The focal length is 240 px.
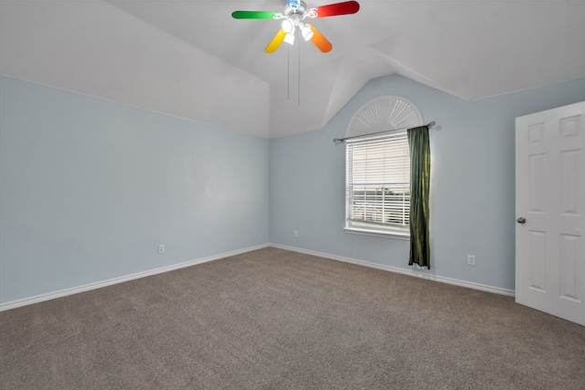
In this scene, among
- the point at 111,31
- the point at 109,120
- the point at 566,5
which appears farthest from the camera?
the point at 109,120

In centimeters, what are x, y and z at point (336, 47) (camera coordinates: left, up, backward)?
(-55, 185, -304)

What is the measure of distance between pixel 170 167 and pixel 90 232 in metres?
1.31

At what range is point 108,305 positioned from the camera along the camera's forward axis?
255cm

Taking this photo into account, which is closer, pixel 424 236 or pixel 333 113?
pixel 424 236

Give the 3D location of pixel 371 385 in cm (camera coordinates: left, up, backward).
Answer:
(-49, -118, -149)

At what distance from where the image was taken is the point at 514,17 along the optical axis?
216 centimetres

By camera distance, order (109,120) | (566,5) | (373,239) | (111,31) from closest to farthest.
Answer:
(566,5) < (111,31) < (109,120) < (373,239)

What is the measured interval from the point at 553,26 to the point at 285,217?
14.1 ft

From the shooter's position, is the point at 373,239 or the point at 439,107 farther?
the point at 373,239

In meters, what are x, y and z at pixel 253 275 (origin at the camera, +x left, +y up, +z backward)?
(0.56, -1.16, -3.49)

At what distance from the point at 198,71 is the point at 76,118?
5.15ft

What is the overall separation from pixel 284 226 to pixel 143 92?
3.30m

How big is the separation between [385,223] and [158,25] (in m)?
3.88

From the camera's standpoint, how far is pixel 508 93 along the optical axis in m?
2.80

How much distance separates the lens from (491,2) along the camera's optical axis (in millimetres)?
2098

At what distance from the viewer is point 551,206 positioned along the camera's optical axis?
2405mm

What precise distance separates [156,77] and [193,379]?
3.36 meters

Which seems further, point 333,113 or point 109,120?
point 333,113

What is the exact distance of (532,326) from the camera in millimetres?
2154

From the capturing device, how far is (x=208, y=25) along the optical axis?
8.68ft

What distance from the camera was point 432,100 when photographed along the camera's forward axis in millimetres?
3280

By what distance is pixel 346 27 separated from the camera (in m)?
2.65
